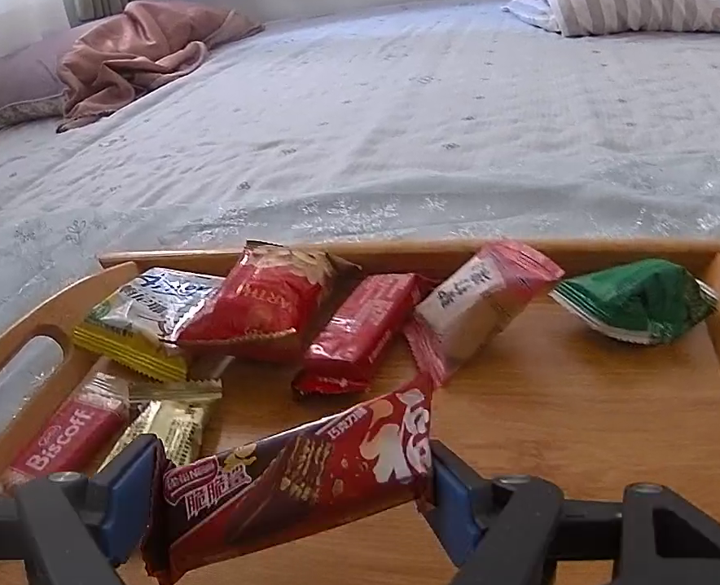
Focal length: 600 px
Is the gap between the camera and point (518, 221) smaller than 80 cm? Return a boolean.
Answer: true
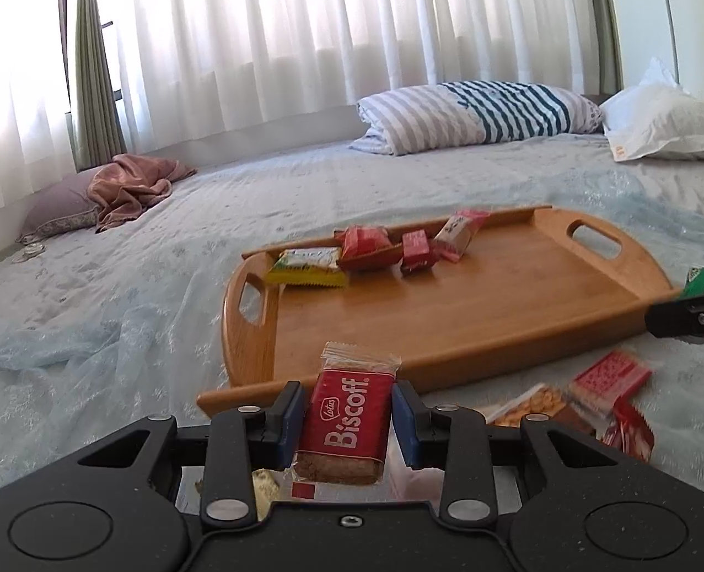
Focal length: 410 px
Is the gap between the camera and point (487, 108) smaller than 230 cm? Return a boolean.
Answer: true
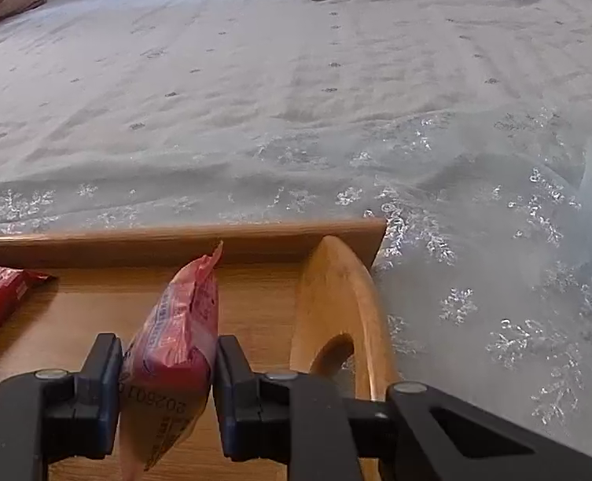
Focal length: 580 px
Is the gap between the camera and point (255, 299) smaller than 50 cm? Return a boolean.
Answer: true
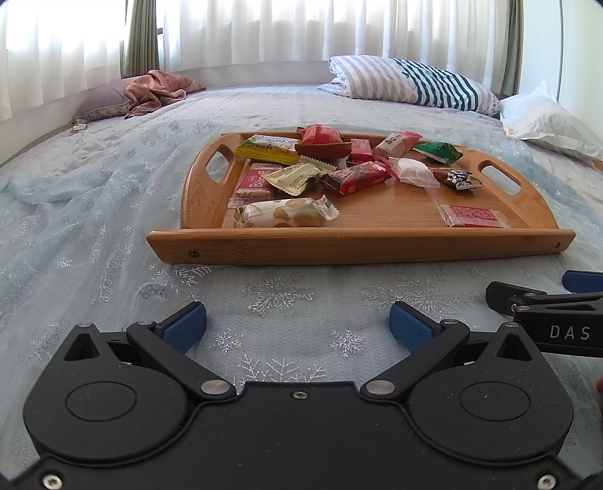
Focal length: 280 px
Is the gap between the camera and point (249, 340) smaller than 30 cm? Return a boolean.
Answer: true
